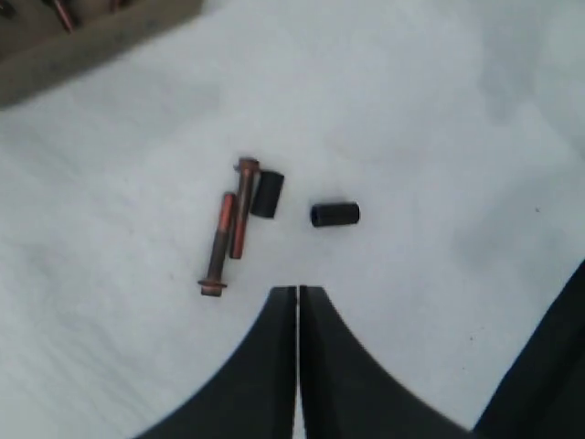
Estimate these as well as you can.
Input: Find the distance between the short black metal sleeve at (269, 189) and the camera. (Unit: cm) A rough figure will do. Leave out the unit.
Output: 32
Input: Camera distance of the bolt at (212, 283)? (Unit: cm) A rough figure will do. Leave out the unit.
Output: 30
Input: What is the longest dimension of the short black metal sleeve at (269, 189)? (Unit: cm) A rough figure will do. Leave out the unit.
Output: 3
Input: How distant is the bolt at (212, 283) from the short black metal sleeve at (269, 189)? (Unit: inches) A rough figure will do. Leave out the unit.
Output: 3
